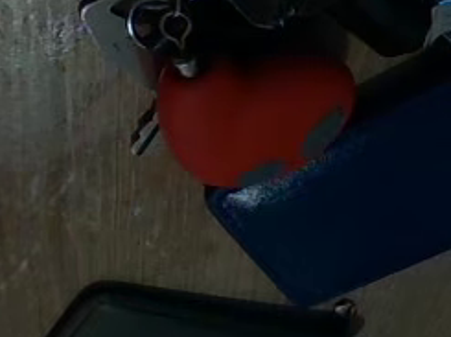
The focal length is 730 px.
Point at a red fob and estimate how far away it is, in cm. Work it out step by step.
Location: (242, 124)
Endpoints: (160, 127), (348, 116)
Apparent size = sqrt((348 - 160)^2 + (127 - 116)^2) = 188 px
Actual size ≈ 4.0 cm
Depth = focal length * actual size / apparent size = 730 * 4.0 / 188 = 15.5 cm
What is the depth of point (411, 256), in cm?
21.3
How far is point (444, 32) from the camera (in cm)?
16.3
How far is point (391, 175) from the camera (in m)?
0.186
